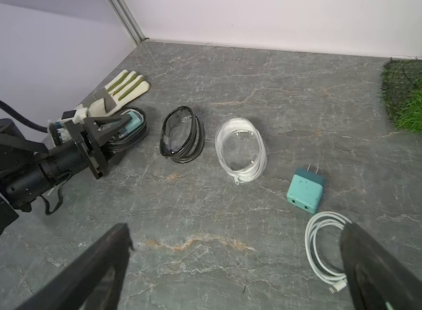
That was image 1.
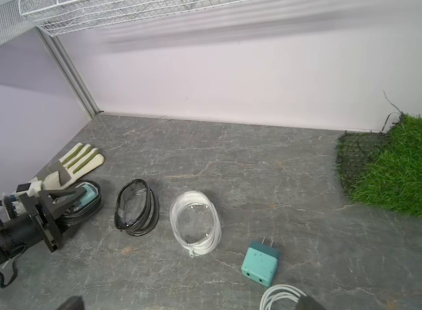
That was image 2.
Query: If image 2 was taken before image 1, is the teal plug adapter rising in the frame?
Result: yes
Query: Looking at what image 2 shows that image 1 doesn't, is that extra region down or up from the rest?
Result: up
